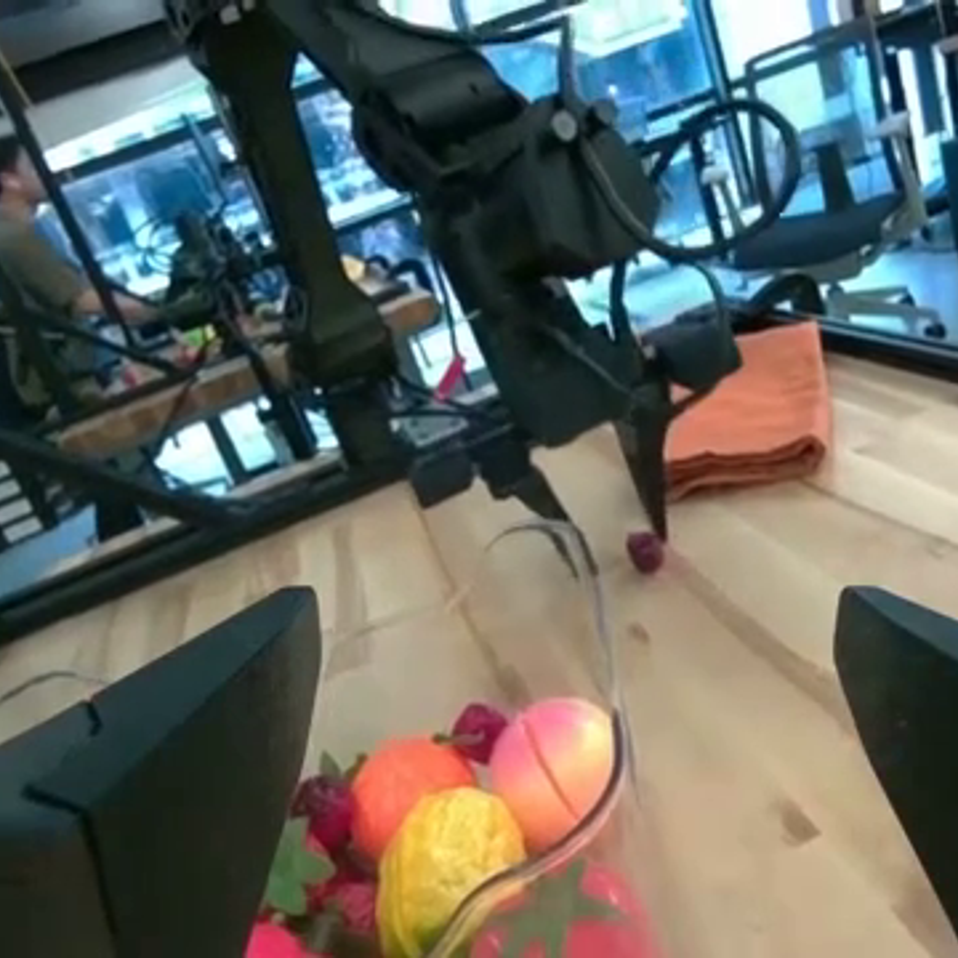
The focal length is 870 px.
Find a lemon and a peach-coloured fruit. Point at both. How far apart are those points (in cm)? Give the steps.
Lemon: at (456, 847), depth ≈ 27.0 cm
Peach-coloured fruit: at (552, 762), depth ≈ 29.8 cm
Offset across the image ≈ 3.6 cm
Depth offset = 29.8 − 27.0 = 2.8 cm
Total distance = √(offset across the image² + depth offset²) = √(3.6² + 2.8²) = 4.6 cm
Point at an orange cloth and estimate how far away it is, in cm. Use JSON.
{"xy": [746, 440], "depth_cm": 55.7}
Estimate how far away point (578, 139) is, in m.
0.368
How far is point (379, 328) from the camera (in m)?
0.710
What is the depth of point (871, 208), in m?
2.531
